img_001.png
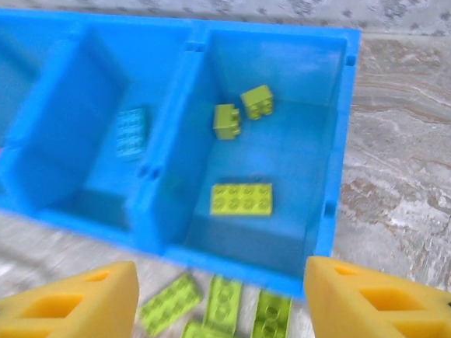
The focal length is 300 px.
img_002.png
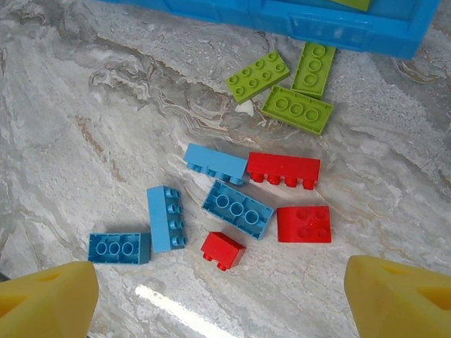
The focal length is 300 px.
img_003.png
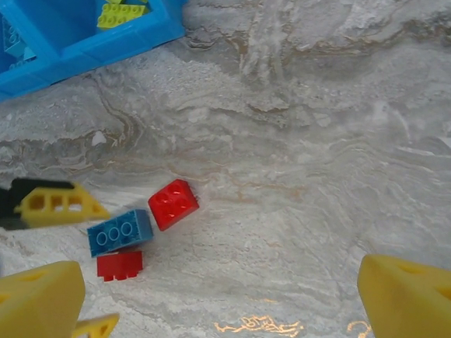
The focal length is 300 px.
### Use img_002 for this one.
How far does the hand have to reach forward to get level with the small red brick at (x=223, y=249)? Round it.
6 inches ahead.

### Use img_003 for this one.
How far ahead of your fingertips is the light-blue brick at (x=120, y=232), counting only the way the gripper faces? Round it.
About 7 inches, forward only.

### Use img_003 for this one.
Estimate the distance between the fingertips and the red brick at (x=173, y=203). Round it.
Something like 8 inches.

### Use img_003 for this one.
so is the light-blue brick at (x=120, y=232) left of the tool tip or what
Yes

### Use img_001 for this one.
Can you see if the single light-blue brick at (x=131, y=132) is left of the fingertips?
Yes

